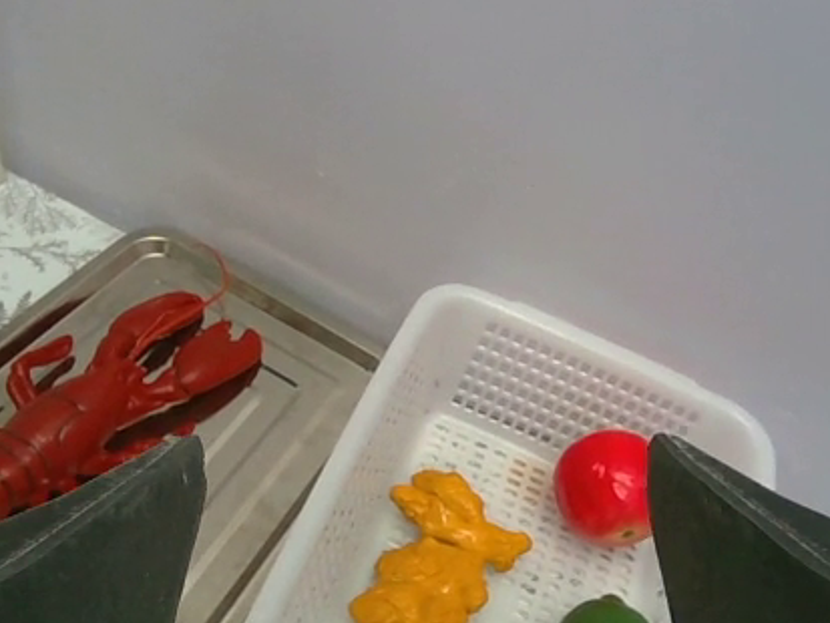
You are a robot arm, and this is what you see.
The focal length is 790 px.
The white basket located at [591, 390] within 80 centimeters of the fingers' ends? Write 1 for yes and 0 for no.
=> 1
